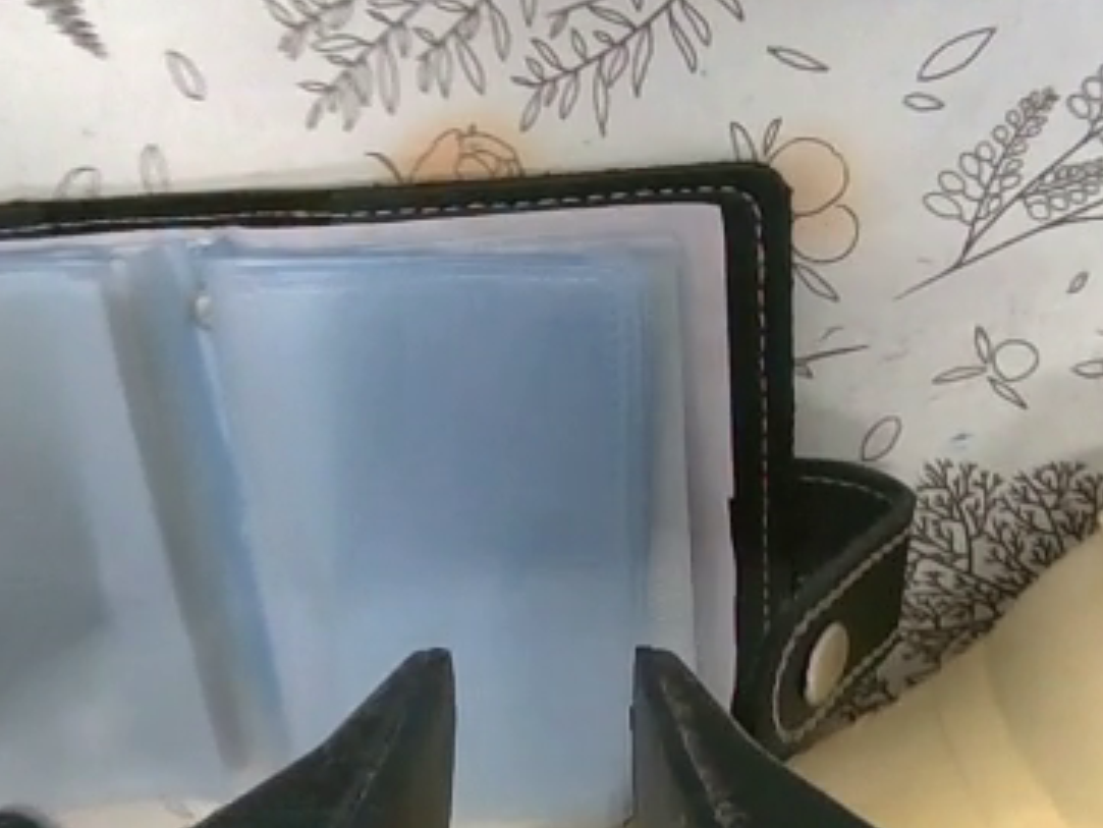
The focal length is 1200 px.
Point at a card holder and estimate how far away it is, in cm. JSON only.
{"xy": [777, 554], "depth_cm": 16.8}
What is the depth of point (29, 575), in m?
0.189
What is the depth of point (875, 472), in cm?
16.3
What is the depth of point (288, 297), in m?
0.159
